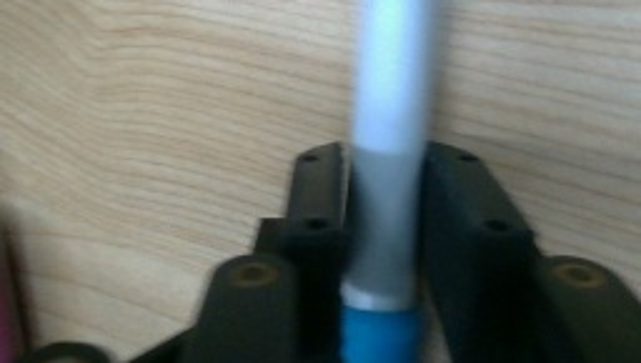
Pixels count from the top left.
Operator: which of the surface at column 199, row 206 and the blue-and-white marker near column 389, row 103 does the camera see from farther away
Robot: the surface at column 199, row 206
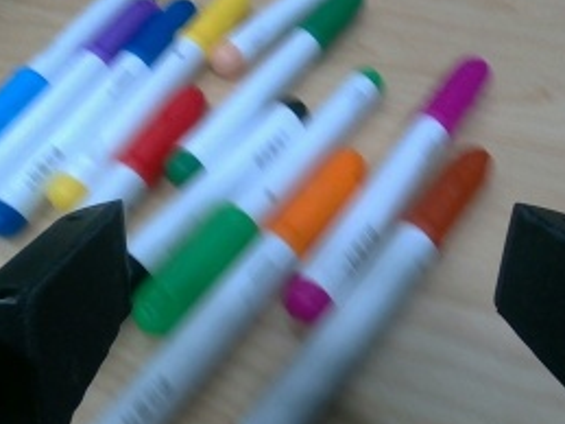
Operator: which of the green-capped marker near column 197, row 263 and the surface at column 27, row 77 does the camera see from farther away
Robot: the surface at column 27, row 77
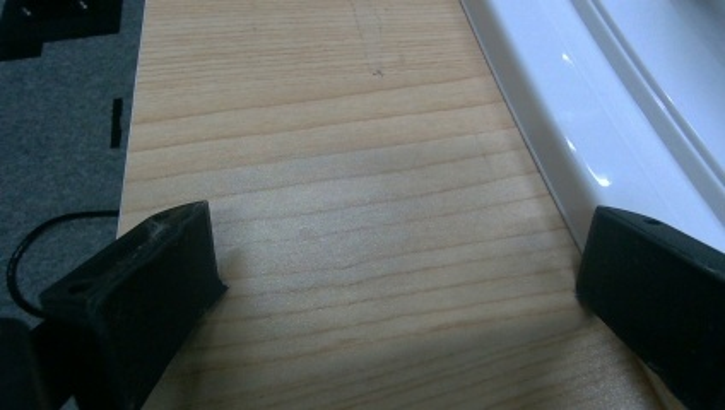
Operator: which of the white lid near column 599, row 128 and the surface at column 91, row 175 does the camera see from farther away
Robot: the surface at column 91, row 175
